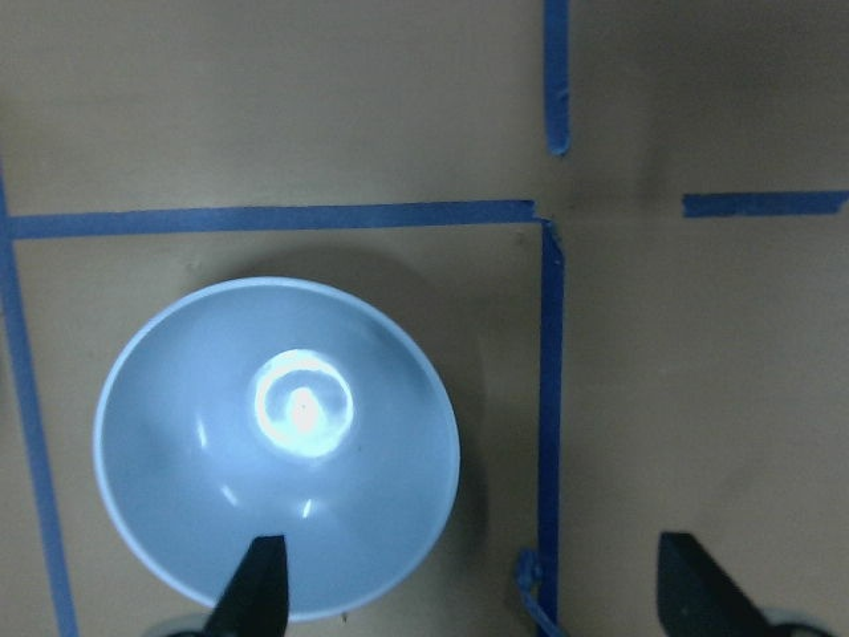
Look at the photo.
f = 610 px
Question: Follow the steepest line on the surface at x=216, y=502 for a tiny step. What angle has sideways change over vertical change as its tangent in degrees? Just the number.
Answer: 28

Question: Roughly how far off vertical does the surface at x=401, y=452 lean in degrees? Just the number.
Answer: 48

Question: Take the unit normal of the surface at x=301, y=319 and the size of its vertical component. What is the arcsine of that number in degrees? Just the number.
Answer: 52

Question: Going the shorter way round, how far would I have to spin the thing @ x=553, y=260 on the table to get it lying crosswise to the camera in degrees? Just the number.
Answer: 88

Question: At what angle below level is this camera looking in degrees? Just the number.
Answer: 77

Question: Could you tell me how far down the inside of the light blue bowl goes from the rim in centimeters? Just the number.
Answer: 4.9

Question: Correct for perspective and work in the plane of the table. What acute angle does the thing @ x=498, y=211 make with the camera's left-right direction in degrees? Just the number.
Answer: 2

